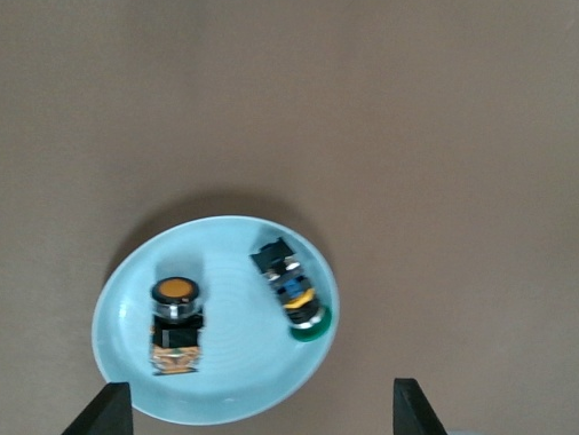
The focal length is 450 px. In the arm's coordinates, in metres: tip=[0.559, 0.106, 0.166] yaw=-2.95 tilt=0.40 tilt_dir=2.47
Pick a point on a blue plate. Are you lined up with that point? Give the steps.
Blue plate: at (252, 365)
Spot straight below the gripper: (215, 224)
Offset right in the image ~ 0.021 m
Offset up in the image ~ -0.138 m
Image right, in the arm's axes = (cos(yaw), sin(yaw)) = (cos(-2.95), sin(-2.95)) = (-0.982, -0.190)
Image up, in the arm's axes = (-sin(yaw), cos(yaw)) = (0.190, -0.982)
Move = offset right * image right + offset up * image up = 0.021 * (-0.982, -0.190) + (-0.138) * (0.190, -0.982) = (-0.047, 0.132) m
New position = tip + move = (0.559, 0.106) + (-0.047, 0.132) = (0.512, 0.238) m
Distance to move = sqrt((-0.047)**2 + 0.132**2) = 0.140 m
Lined up (within 0.02 m)? 0.140 >= 0.02, so no
